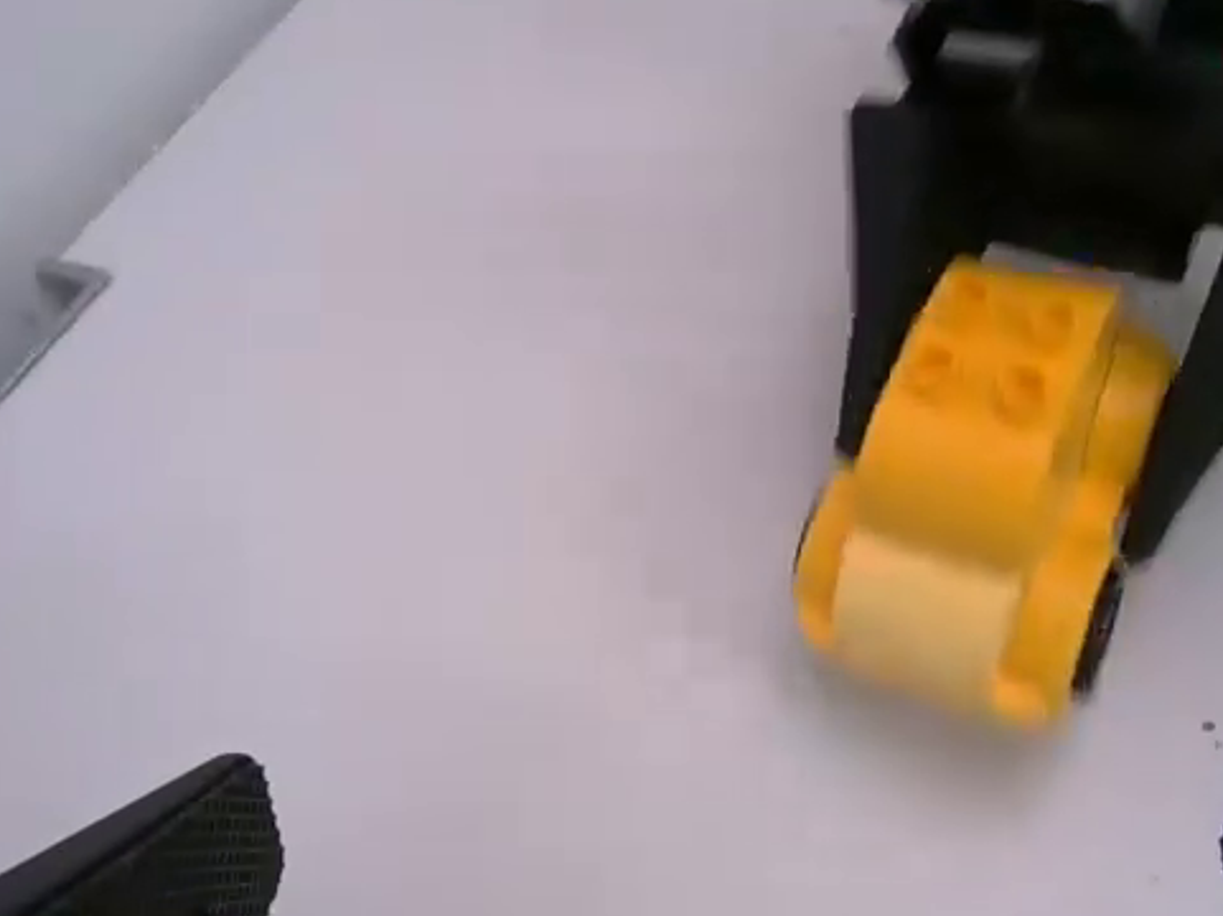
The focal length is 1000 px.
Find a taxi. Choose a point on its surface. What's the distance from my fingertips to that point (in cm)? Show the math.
Where the fingertips would meet: pixel (754, 805), depth ≈ 9.5 cm
Taxi: pixel (975, 492), depth ≈ 17.0 cm
Ahead = object depth - fingertip depth = 17.0 - 9.5 = 7.5 cm
Right of the fingertips ≈ 3.8 cm
Down from the fingertips ≈ -2.6 cm
Straight-line distance = sqrt(ahead^2 + right^2 + down^2) = sqrt(7.5^2 + 3.8^2 + (-2.6)^2) = 8.8 cm
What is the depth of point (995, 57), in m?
0.20
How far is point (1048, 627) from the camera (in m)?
0.17
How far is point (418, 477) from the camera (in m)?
0.28
